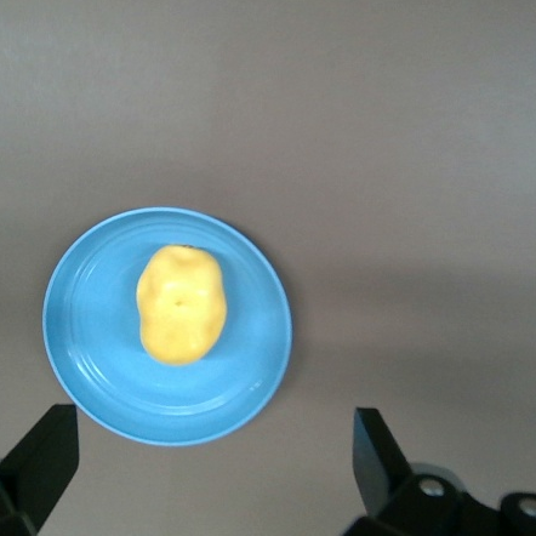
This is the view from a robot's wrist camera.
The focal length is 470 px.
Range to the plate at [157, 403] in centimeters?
approx. 40.0 cm
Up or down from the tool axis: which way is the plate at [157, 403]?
down
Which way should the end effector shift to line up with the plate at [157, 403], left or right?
left
